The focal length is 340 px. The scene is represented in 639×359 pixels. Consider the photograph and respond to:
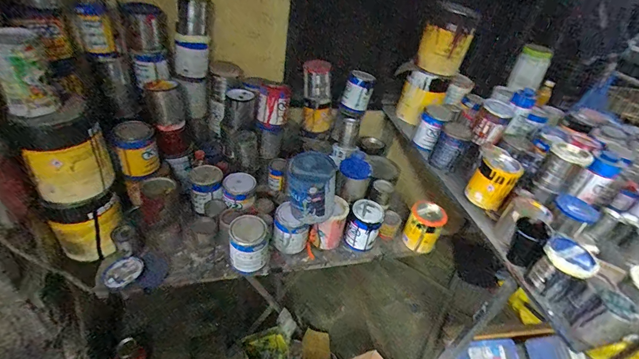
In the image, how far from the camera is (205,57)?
1207mm

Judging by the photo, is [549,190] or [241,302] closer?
[549,190]

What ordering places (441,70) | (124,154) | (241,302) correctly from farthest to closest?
(241,302) > (441,70) > (124,154)

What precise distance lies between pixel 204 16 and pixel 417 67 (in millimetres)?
781

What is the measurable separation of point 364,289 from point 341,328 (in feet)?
0.777

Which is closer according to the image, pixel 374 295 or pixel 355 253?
pixel 355 253

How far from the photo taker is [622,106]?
5.605 ft

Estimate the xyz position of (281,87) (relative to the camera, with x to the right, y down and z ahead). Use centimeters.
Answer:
(-12.8, -31.0, 113.1)

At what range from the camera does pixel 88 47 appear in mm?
999

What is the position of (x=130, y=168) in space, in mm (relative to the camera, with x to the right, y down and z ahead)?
(-535, -31, 956)

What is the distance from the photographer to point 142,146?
0.963 metres

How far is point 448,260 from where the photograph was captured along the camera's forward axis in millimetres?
2063

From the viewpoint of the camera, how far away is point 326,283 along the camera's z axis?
6.062 feet

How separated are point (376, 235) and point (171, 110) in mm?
754

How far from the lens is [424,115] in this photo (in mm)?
1204

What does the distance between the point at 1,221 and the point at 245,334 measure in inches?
37.35

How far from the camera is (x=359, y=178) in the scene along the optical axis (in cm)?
107.2

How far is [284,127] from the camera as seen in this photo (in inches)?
49.04

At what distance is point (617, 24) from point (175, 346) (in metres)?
2.375

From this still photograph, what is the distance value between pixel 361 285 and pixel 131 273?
4.143 ft

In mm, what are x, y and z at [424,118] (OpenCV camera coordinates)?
(374, -218, 1202)

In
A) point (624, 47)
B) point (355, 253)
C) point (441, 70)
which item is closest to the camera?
point (355, 253)

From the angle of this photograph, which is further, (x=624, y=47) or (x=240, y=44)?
(x=624, y=47)
